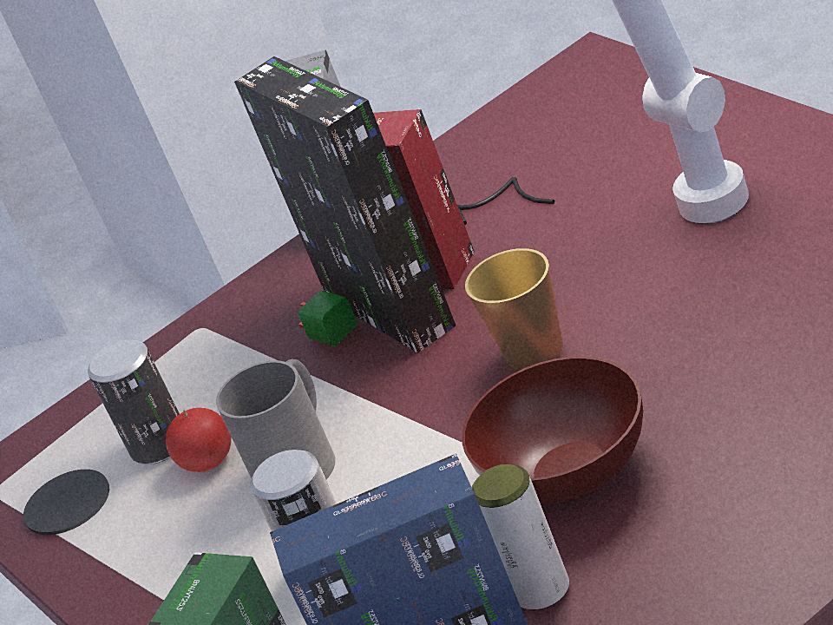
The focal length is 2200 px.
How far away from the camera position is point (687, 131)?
2278mm

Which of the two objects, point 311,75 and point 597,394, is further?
point 311,75

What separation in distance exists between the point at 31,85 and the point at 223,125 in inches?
52.96

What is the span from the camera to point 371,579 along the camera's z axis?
5.811ft

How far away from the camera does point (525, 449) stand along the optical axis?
2.110 metres

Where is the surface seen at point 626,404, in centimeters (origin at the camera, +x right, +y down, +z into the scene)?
(19.8, 8.6, 207.6)

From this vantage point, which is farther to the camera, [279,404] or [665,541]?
[279,404]

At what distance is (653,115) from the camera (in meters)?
2.287

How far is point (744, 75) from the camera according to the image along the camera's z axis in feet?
12.396

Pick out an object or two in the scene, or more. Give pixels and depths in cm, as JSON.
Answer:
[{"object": "cup", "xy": [518, 305], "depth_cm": 216.6}, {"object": "mug", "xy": [273, 413], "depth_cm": 212.2}]

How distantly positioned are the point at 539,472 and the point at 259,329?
0.480 meters

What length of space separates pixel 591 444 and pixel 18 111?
107.37 inches

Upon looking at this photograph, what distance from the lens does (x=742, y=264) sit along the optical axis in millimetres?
2255

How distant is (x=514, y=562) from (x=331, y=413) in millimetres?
420

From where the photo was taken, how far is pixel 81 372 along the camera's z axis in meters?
3.700

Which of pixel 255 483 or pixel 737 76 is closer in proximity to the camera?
pixel 255 483

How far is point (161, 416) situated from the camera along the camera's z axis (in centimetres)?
227.4

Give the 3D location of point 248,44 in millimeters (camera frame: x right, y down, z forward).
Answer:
(-260, -415, 3405)
